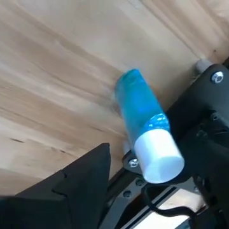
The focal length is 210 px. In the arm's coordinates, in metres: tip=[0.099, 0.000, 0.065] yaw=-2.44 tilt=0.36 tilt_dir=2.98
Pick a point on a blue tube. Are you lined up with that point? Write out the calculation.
Blue tube: pixel (144, 130)
Going straight down, the gripper lands at: (155, 135)
Error right in the picture ≈ -0.005 m
Error up in the picture ≈ 0.003 m
Picture right, in the arm's axes = (cos(yaw), sin(yaw)) = (cos(-2.44), sin(-2.44)) = (-0.764, -0.645)
Picture up, in the arm's axes = (-sin(yaw), cos(yaw)) = (0.645, -0.764)
Move = error right × picture right + error up × picture up = -0.005 × (-0.764, -0.645) + 0.003 × (0.645, -0.764) = (0.006, 0.001) m
New position = tip + move = (0.099, 0.000) + (0.006, 0.001) = (0.105, 0.001) m
Length of the move = √(0.006² + 0.001²) = 0.006 m
Lined up (within 0.02 m)? 0.006 < 0.02, so yes
